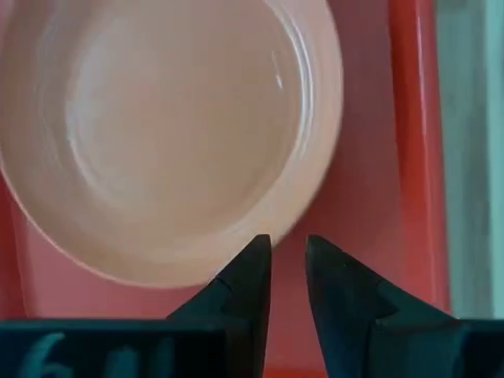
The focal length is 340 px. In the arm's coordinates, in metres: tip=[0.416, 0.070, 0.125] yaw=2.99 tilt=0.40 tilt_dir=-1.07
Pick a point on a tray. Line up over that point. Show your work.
Tray: pixel (376, 209)
Where the gripper would land: (322, 212)
Error right in the picture ~ 0.035 m
Error up in the picture ~ 0.003 m
Picture right, in the arm's axes = (cos(yaw), sin(yaw)) = (cos(2.99), sin(2.99)) = (-0.989, 0.151)
Picture up, in the arm's axes = (-sin(yaw), cos(yaw)) = (-0.151, -0.989)
Move = error right * picture right + error up * picture up = 0.035 * (-0.989, 0.151) + 0.003 * (-0.151, -0.989) = (-0.035, 0.002) m
New position = tip + move = (0.416, 0.070) + (-0.035, 0.002) = (0.381, 0.072) m
Distance to move = sqrt((-0.035)**2 + 0.002**2) = 0.035 m
Lined up before moving (within 0.02 m)? 0.035 >= 0.02, so no
